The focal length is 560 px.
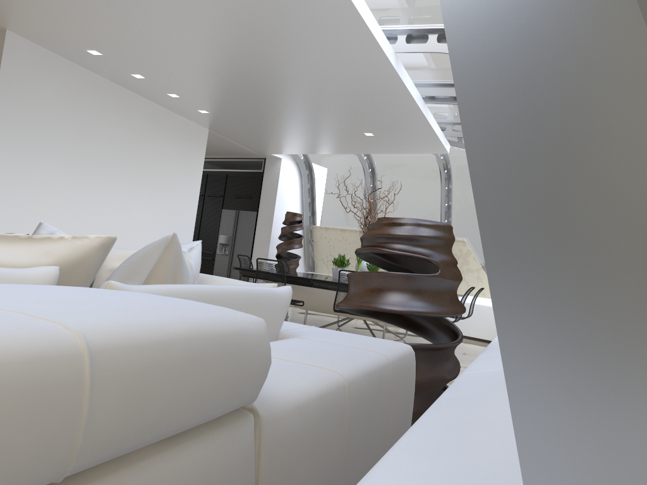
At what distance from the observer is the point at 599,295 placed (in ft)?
1.28

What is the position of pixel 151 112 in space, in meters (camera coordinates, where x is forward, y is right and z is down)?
(7.98, -2.45, -1.85)

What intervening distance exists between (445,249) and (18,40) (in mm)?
5404

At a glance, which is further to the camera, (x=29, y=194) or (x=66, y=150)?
(x=66, y=150)

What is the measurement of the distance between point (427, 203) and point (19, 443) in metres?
10.1

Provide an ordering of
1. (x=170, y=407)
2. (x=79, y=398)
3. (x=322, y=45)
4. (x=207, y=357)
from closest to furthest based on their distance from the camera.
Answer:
(x=79, y=398) → (x=170, y=407) → (x=207, y=357) → (x=322, y=45)

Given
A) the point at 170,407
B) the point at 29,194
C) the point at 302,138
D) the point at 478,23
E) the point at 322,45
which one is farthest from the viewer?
the point at 302,138

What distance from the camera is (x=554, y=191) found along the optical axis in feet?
1.33

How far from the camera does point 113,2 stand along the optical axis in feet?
15.6

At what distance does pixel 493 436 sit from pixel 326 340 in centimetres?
107

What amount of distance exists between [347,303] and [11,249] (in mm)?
1773

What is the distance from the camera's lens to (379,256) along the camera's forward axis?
314 cm

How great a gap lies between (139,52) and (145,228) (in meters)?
2.92

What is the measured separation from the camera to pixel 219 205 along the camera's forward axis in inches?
470

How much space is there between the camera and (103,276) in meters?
1.98

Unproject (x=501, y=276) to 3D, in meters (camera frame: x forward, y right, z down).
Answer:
(0.41, 0.13, 0.03)

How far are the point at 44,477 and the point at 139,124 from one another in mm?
7798

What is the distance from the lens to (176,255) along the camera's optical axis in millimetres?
1506

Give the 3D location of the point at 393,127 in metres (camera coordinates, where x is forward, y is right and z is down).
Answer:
(7.60, 0.95, -1.56)

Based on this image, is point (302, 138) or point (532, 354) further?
point (302, 138)

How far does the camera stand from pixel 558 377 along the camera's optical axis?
0.39 meters

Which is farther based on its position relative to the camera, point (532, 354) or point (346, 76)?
point (346, 76)

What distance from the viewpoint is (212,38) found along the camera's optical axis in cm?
525
